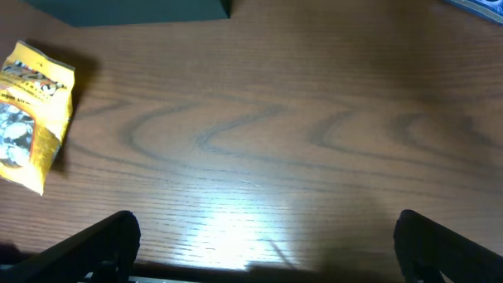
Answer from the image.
Suppose someone exchanges the positions of the yellow packet located at (36, 76) and the blue packet located at (494, 1); where would the yellow packet located at (36, 76) sit relative to the blue packet located at (494, 1) in the photo, right or left?
A. right
B. left

A. right

If I poke the right side of the blue packet located at (494, 1), as seen in the image, does it move closer to the yellow packet located at (36, 76)?
A. no
B. yes

B. yes

